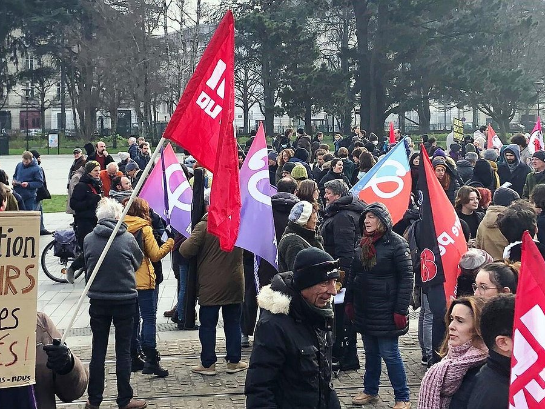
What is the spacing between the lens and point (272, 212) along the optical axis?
7.79 metres

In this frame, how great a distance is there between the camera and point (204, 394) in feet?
22.7

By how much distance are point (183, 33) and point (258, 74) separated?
5550 millimetres

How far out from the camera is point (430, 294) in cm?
681

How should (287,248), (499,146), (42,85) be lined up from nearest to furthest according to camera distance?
(287,248), (499,146), (42,85)

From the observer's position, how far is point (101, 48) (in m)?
52.7

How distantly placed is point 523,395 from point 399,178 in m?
5.77

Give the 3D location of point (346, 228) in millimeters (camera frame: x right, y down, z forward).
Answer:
(669, 215, 7372)

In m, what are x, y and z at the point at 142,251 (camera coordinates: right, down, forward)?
(-1.12, 0.41, 6.94)

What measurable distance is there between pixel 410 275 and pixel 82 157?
32.0 ft

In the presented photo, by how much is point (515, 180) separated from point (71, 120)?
7014cm

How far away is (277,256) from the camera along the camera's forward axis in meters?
7.15

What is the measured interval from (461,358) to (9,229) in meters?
2.03

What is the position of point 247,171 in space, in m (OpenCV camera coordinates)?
(-0.24, -0.31, 7.63)

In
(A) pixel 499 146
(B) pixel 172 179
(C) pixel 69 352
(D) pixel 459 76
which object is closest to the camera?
(C) pixel 69 352

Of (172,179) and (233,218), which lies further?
(172,179)

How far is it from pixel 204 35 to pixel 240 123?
21336 millimetres

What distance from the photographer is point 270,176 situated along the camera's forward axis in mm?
14338

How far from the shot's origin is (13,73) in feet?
216

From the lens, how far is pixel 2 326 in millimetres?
3222

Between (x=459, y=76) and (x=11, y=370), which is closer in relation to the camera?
(x=11, y=370)

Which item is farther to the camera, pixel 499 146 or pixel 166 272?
pixel 499 146

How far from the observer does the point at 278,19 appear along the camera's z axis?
1725 inches
